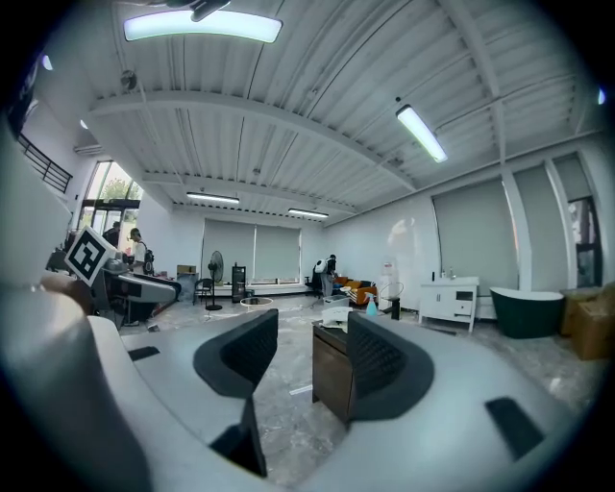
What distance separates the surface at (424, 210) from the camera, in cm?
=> 265.0 centimeters
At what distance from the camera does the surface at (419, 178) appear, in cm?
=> 248.3 centimeters
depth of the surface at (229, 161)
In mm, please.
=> 2133 millimeters
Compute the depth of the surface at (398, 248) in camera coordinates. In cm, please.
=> 315.5 centimeters
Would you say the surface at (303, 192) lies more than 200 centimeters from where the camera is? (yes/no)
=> yes
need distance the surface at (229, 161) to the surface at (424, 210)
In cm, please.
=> 398.4 centimeters
